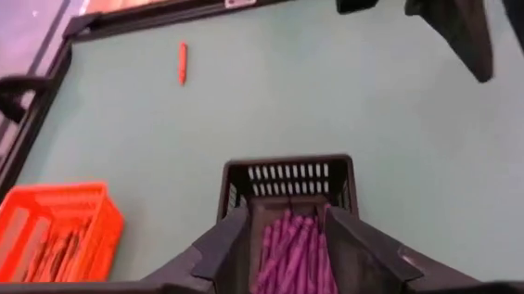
Which way is the orange bin at (49, 241) from the fingertips, left or right, and how far in centimeters?
Answer:
The TCP must translate sideways to align with the orange bin at (49, 241), by 23.8 cm to the left.
How far are the gripper fingertips from the purple crayon at (300, 242) in centimeters?
Answer:
Right now, the purple crayon at (300, 242) is 16.2 cm from the gripper tips.
In the wrist cam view, is the orange bin at (49, 241) up or down from where the gripper points, and by how much in centimeters?
Answer:
Aligning the fingers with the orange bin at (49, 241), as seen in the wrist camera, takes a vertical move of 12.8 cm down.
Robot self-check: advance 8 cm in gripper direction; still short of the orange bin at (49, 241)? (yes/no)
Answer:
yes
